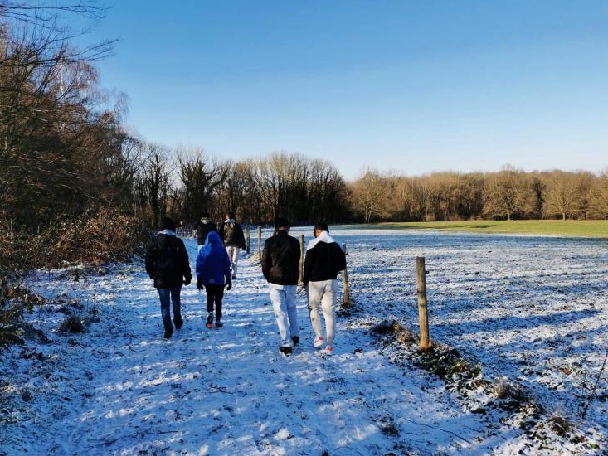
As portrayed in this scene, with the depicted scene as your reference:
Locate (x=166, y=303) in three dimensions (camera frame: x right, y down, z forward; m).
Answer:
(-2.44, 1.33, 6.76)

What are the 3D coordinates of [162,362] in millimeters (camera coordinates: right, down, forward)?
(-2101, 2009, 5692)

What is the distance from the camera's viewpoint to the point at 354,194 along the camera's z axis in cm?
7967

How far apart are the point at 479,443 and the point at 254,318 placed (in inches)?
202

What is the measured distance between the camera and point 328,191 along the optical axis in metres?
76.8

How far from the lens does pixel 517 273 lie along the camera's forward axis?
1474 cm

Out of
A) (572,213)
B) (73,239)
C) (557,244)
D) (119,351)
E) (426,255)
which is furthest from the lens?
(572,213)

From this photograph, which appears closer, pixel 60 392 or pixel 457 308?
pixel 60 392

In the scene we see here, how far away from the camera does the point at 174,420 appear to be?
4.14 meters

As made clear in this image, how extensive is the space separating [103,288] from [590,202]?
279 ft

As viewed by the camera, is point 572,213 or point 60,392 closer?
point 60,392

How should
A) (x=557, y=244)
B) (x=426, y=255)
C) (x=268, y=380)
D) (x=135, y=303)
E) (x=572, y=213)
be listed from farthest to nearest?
1. (x=572, y=213)
2. (x=557, y=244)
3. (x=426, y=255)
4. (x=135, y=303)
5. (x=268, y=380)

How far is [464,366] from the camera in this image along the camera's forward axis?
5416mm

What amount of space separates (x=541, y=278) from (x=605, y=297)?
104 inches

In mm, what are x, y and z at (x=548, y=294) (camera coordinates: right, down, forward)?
(7214, 1968, 11172)

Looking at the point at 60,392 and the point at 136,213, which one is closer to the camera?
the point at 60,392

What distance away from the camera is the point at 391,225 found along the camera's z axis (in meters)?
62.1

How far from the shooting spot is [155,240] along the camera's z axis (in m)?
6.99

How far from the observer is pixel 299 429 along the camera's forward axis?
13.2 feet

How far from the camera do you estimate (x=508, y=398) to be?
15.1 ft

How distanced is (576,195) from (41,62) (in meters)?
89.1

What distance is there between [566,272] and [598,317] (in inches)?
273

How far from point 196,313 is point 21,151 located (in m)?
4.81
